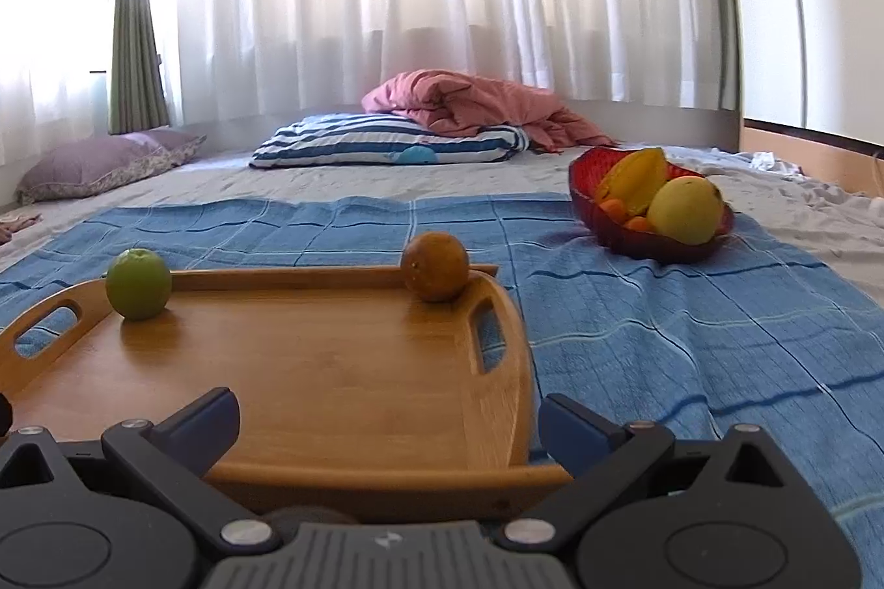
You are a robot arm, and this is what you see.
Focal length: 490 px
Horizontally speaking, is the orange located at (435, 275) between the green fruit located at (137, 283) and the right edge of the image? Yes
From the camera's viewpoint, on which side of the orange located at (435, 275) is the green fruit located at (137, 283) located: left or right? Left
